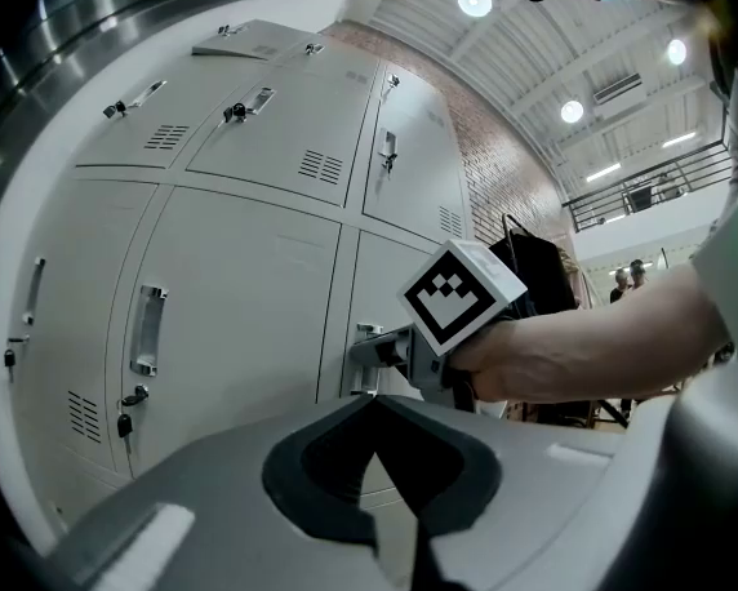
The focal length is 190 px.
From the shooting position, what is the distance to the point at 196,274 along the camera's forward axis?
19.1cm

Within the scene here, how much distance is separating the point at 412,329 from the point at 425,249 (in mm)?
230

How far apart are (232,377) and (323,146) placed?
393 millimetres

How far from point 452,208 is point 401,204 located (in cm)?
15.3

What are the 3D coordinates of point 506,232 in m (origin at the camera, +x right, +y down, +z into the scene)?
(0.741, -0.341, 0.903)

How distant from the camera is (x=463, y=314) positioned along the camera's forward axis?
0.124 m

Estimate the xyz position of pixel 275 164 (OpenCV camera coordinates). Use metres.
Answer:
(-0.147, -0.209, 0.258)

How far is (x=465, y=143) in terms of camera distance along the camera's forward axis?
4.551 ft

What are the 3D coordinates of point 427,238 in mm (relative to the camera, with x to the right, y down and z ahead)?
(114, -112, 363)

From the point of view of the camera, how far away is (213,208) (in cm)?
21.0

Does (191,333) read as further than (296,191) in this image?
No

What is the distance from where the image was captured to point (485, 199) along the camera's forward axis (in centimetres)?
129.3

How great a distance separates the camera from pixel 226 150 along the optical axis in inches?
8.86

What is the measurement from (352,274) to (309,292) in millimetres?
70

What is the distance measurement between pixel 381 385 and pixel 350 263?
0.603 ft

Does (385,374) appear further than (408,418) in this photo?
Yes

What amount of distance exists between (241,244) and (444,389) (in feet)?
0.912

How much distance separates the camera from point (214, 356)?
18.5cm

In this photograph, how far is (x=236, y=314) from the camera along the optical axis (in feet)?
0.676

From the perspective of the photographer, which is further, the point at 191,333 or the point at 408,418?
the point at 191,333

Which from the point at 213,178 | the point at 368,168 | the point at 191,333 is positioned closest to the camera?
the point at 191,333

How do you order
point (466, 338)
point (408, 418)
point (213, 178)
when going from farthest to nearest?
1. point (213, 178)
2. point (466, 338)
3. point (408, 418)

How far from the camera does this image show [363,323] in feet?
0.900
